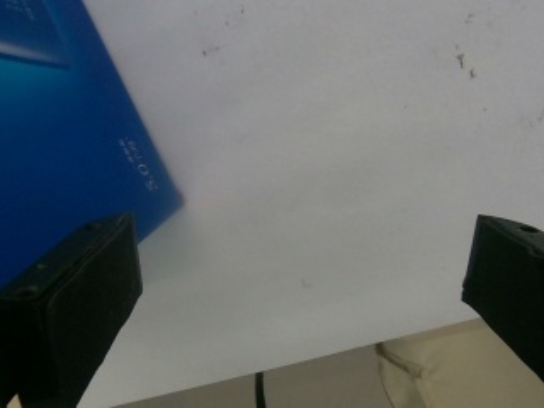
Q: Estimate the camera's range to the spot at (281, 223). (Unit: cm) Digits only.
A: 24.6
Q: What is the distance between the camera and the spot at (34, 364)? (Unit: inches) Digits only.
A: 2.4
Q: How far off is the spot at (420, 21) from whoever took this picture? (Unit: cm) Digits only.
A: 20.3
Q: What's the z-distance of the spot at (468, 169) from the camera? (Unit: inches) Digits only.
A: 8.8
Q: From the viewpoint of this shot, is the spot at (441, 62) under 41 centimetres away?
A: yep
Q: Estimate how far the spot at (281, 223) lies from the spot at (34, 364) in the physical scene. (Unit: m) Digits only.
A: 0.192
